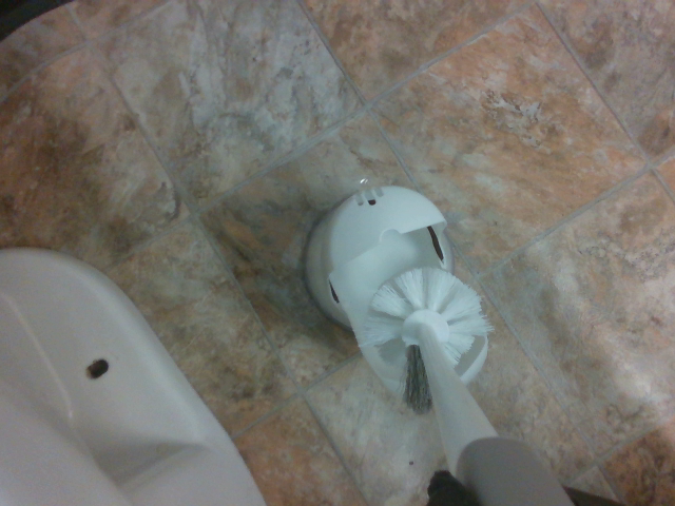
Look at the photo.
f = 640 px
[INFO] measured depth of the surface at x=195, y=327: 48.7 cm
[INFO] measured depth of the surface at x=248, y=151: 50.0 cm
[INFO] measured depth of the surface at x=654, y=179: 50.9 cm
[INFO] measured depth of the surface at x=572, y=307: 48.8 cm
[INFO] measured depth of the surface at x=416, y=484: 48.3 cm
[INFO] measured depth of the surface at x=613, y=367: 48.2 cm
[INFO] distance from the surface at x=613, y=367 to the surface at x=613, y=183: 14.0 cm
